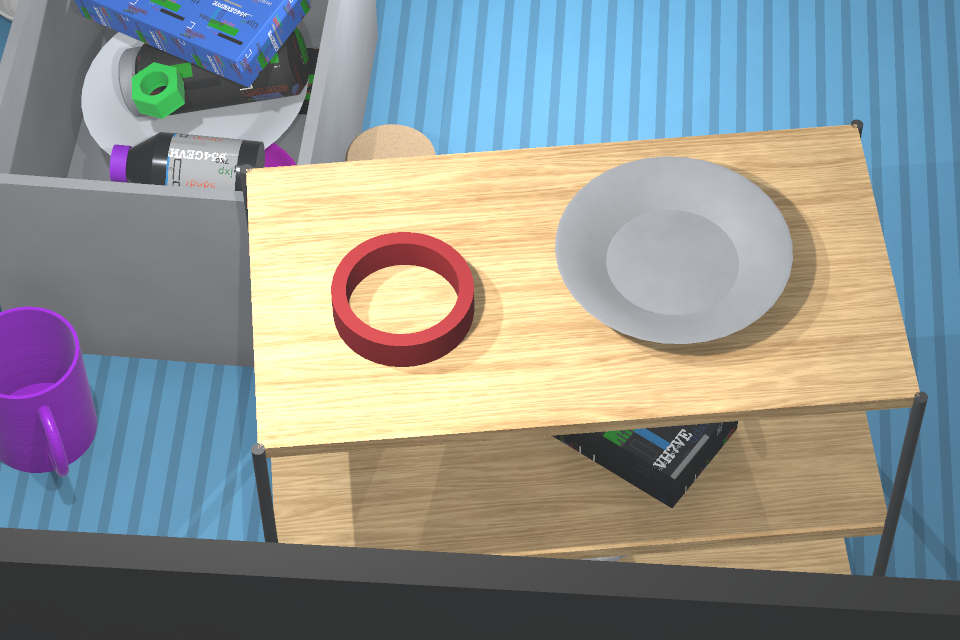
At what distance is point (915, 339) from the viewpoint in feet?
6.813

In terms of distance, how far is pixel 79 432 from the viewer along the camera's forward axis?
199.3 centimetres

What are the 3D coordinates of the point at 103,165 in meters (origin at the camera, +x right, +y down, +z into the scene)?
(-0.332, -0.136, 2.192)

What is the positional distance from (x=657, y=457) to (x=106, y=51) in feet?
2.215

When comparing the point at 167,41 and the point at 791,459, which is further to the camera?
the point at 167,41

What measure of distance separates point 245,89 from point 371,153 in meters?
0.118

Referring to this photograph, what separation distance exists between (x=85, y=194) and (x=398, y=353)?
1.237 feet

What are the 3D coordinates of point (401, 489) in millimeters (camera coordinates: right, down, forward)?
(-56, 122, 1789)

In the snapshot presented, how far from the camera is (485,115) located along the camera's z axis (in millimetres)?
2227

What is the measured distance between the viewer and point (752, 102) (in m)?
2.233

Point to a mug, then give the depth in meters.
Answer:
[52,412], 1.947 meters

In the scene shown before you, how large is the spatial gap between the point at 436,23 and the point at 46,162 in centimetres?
40.2

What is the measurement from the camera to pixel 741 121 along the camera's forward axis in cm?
222.0

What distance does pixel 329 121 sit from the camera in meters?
2.000

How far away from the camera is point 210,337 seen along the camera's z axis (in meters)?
2.037

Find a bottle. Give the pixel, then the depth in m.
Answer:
[186, 161], 1.982 m

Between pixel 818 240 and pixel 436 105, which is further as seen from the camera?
pixel 436 105

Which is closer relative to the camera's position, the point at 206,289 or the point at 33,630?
the point at 33,630

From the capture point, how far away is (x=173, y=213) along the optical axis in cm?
190.8
